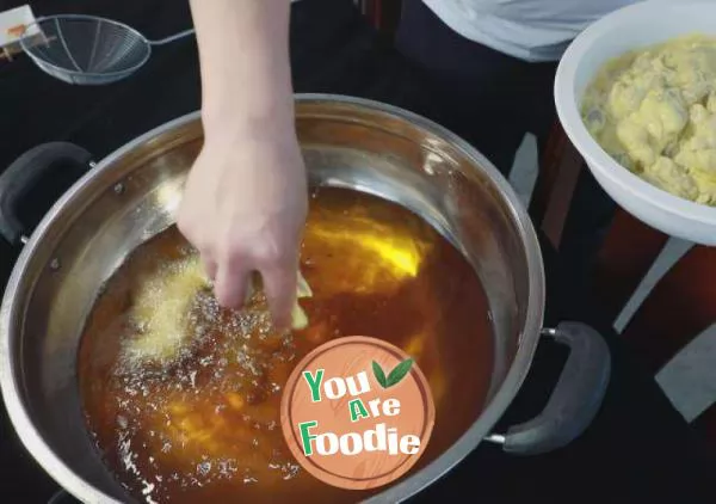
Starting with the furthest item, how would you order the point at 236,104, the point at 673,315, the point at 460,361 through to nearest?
the point at 673,315 → the point at 460,361 → the point at 236,104

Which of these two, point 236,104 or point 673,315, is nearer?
point 236,104

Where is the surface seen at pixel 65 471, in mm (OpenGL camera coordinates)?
(-168, -125, -419)

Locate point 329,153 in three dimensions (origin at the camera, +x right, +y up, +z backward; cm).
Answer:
(-2, 8, -63)

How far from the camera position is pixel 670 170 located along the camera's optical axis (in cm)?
49

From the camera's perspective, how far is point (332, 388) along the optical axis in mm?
512

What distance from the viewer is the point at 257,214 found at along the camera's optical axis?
0.36 metres

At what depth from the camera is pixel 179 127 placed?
0.58m

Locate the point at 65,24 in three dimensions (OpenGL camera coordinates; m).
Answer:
(-0.28, 0.22, -0.70)

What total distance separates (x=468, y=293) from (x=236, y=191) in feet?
0.83

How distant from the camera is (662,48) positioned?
22.0 inches

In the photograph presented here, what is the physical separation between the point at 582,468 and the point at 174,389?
0.28m

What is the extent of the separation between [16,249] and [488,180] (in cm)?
37

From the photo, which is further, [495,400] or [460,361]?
[460,361]

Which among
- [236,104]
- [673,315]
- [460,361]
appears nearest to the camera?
[236,104]

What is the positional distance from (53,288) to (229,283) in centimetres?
24

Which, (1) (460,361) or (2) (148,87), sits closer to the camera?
(1) (460,361)

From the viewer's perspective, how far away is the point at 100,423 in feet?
1.64

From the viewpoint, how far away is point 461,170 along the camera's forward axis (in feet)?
1.89

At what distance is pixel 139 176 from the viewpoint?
60cm

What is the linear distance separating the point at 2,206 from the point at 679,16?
1.72 ft

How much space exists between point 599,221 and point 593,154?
0.23 m

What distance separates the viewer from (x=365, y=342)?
0.53 m
